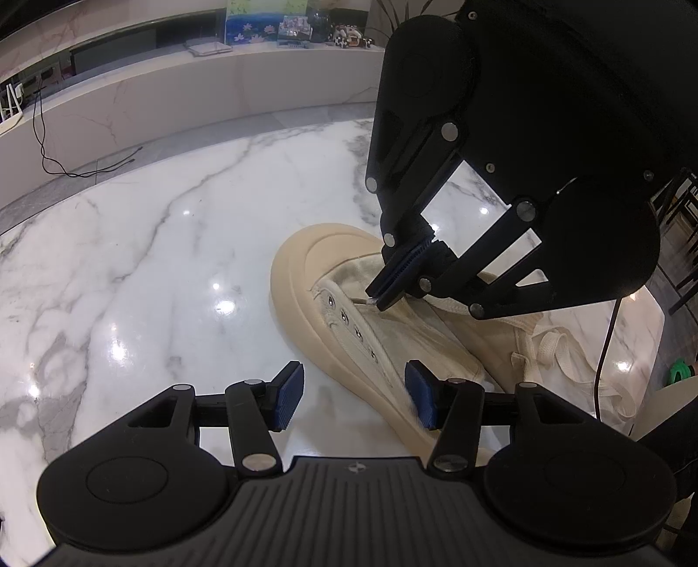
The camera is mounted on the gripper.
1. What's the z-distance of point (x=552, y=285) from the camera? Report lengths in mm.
97 millimeters.
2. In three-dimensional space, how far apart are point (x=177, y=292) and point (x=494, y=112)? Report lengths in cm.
25.1 centimeters
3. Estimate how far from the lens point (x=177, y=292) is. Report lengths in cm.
Around 23.9 centimeters.
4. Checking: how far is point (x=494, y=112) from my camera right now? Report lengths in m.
Roughly 0.088 meters from the viewpoint.
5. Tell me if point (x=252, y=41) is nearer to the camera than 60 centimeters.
No
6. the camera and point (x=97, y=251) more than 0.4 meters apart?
No
